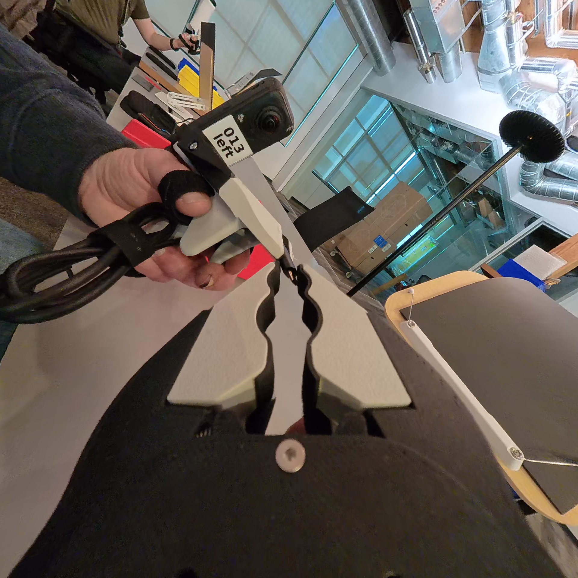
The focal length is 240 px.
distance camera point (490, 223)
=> ~443.3 cm.
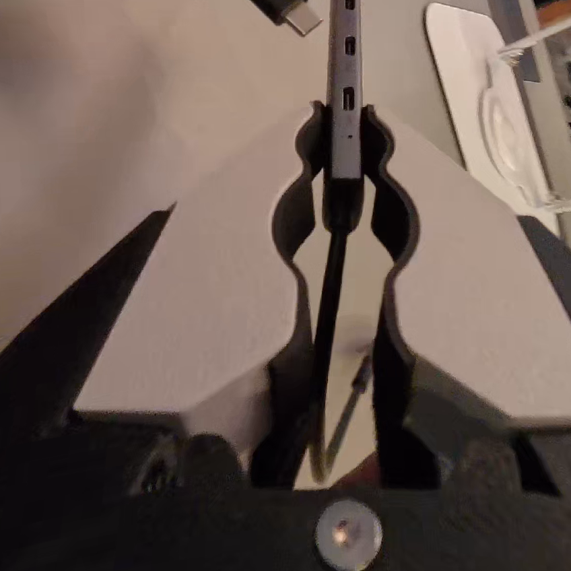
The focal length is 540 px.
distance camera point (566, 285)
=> ~7.9 cm.
